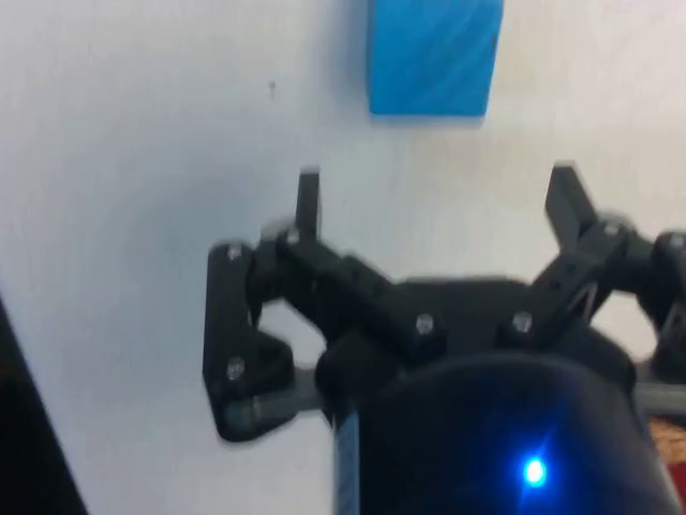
The surface at (665, 168) is how far from the camera (m)? A rough figure will do. Answer in JSON.
Answer:
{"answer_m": 0.34}
The surface at (17, 79) is how far from the camera (m)? A rough figure will do. Answer in JSON.
Answer:
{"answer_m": 0.31}
The surface at (122, 227) is how far from the camera (m)? A rough figure will do. Answer in JSON.
Answer:
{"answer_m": 0.36}
The surface at (247, 48) is how far from the camera (m)? A rough figure will do. Answer in JSON.
Answer:
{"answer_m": 0.31}
The surface at (321, 178) is how far from the camera (m)? A rough figure will do. Answer in JSON.
Answer:
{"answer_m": 0.34}
The surface at (456, 438) is how far from the camera (m)? A rough figure will do. Answer in JSON.
Answer:
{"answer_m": 0.11}
